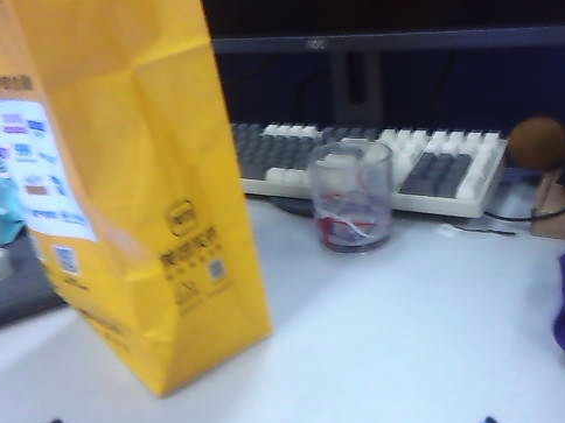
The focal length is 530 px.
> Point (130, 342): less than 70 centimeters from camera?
Yep.
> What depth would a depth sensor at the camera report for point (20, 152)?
33.8 centimeters.
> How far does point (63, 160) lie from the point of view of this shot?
29.6 centimeters.
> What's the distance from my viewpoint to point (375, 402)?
32.9 centimeters.
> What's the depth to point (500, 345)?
35.8 centimeters.
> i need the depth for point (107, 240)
31.6 centimeters.
